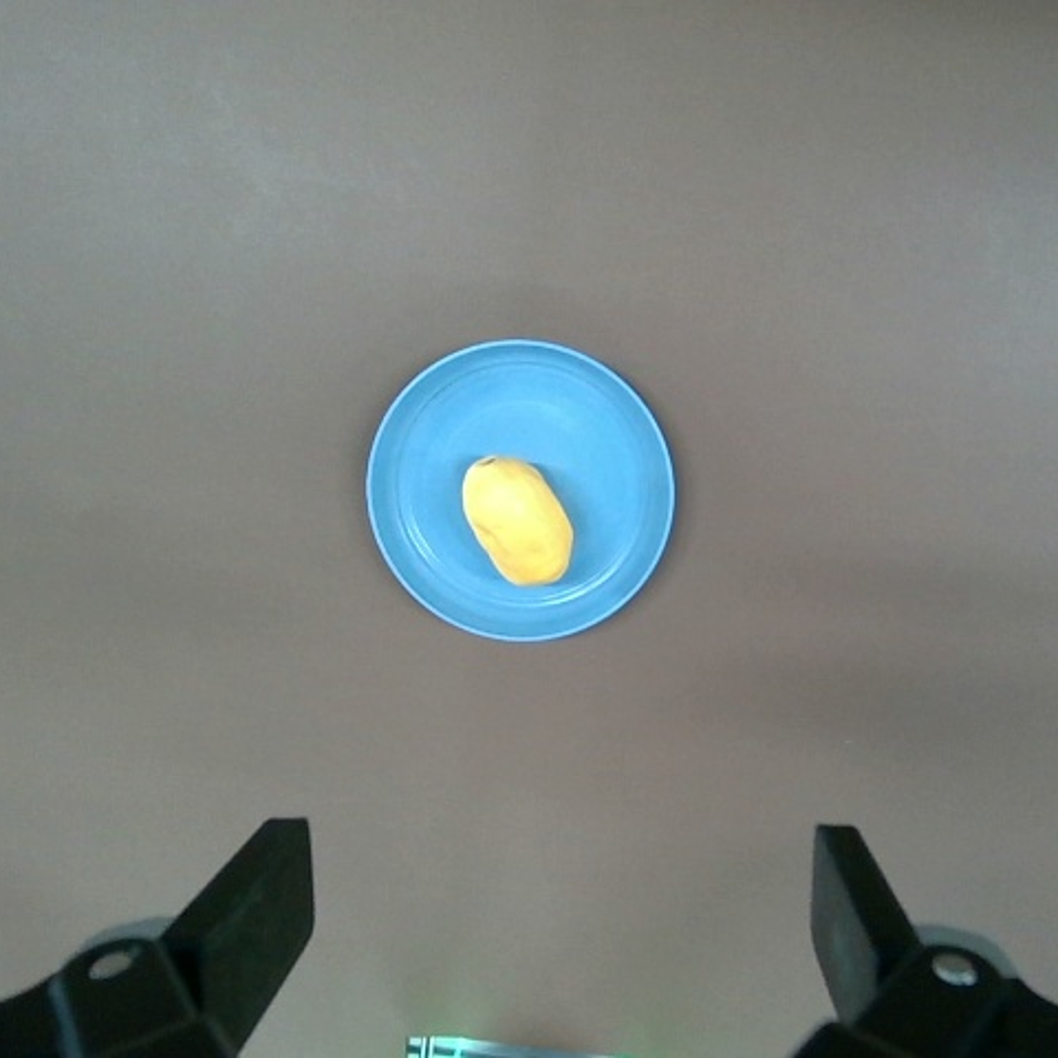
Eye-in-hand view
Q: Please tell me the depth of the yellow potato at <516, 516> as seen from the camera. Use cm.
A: 52.3 centimetres.
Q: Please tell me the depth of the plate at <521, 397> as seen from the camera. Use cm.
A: 55.5 centimetres.
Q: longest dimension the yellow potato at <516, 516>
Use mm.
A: 88 millimetres.
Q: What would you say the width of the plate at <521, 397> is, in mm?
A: 199 millimetres.
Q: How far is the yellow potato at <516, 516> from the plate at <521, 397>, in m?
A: 0.084 metres.
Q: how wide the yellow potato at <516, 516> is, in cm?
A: 5.5 centimetres.
